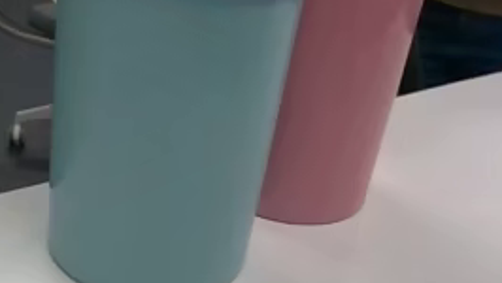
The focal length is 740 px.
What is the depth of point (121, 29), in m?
0.381
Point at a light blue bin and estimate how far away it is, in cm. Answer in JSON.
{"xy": [170, 112], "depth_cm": 40.1}
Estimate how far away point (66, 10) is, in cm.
40.6
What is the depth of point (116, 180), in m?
0.427
